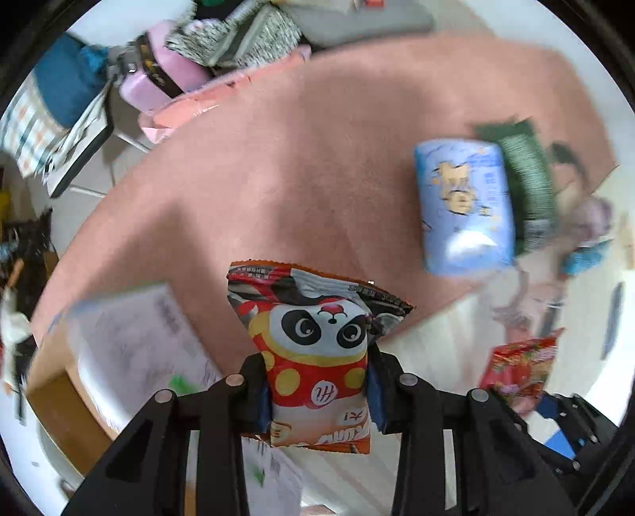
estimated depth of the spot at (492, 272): 161mm
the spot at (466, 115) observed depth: 144mm
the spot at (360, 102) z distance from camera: 146mm
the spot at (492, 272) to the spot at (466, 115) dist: 132mm
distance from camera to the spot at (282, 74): 143mm
